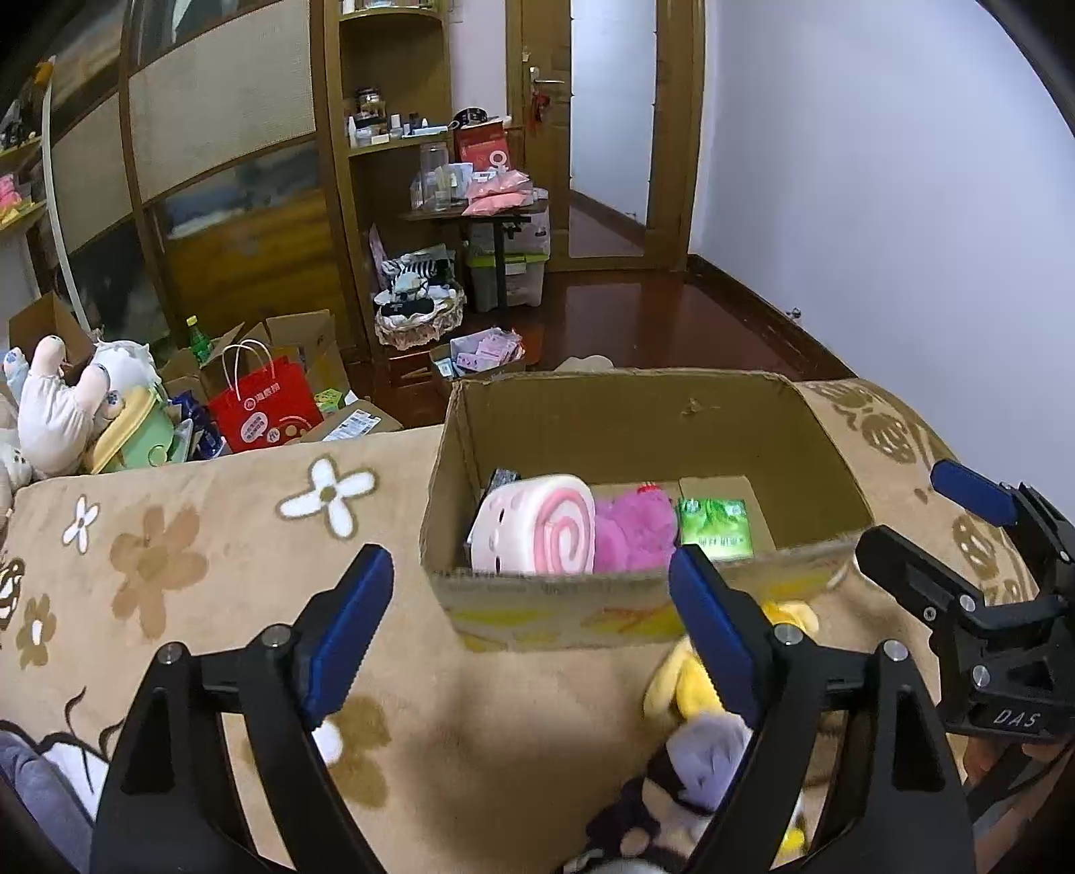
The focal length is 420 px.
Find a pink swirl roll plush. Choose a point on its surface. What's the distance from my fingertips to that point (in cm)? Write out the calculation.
Where the fingertips would meet: at (531, 547), depth ≈ 13.1 cm
Pink swirl roll plush: at (537, 525), depth ≈ 20.8 cm
Forward = object depth - fingertip depth = 20.8 - 13.1 = 7.7 cm
Right of the fingertips ≈ 0.3 cm
Down from the fingertips ≈ 0.9 cm
Straight-line distance = √(forward² + right² + down²) = √(7.7² + 0.3² + 0.9²) = 7.8 cm
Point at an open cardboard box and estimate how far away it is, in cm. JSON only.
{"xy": [577, 605], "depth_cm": 18.7}
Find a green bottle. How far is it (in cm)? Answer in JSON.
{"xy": [199, 339], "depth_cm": 81.5}
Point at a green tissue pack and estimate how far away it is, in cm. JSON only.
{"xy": [715, 528], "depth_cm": 26.1}
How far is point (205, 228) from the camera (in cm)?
87.8
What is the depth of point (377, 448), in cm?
37.4
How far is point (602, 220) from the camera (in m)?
1.77
